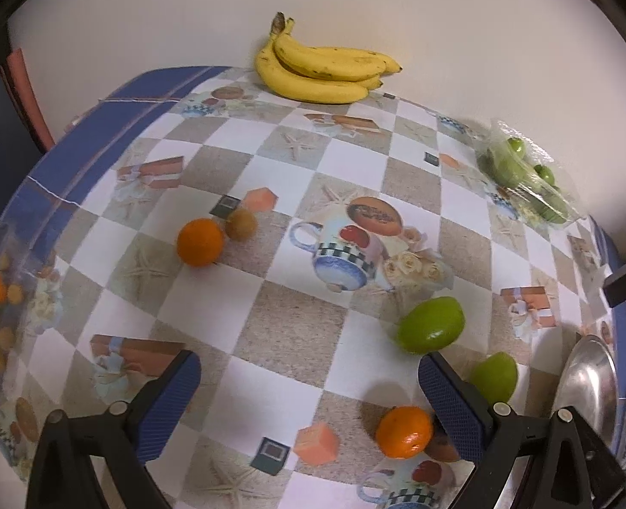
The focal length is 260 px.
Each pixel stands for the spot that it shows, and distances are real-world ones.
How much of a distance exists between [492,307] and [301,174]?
8.87 inches

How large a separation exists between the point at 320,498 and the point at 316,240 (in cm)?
20.0

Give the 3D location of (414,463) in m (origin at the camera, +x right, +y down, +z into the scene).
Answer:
(0.075, 0.149, 0.135)

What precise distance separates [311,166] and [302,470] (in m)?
0.265

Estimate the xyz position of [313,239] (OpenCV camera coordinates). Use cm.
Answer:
(0.0, -1.3, 21.7)

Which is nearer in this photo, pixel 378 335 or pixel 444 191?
pixel 378 335

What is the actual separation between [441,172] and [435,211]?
0.071 meters

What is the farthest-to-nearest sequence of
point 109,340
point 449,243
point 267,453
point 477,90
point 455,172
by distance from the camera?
point 477,90, point 455,172, point 449,243, point 109,340, point 267,453

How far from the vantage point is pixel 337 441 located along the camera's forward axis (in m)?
0.143

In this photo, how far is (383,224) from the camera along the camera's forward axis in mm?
233

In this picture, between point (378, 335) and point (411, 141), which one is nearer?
point (378, 335)

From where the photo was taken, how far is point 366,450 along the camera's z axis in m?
0.140

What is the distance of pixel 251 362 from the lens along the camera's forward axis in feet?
0.542

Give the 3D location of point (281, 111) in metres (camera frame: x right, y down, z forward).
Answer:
(-0.040, -0.191, 0.311)

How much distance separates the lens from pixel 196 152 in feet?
0.855

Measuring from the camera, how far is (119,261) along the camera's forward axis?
19.0 centimetres

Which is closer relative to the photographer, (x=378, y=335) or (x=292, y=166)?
(x=378, y=335)

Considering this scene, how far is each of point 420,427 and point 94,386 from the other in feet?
0.791

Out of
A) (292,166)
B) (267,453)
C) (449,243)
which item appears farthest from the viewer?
(292,166)

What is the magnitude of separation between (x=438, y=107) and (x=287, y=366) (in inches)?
17.98

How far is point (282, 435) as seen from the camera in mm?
142

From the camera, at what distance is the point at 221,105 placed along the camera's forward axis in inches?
12.33

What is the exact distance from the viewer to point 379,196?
248 millimetres
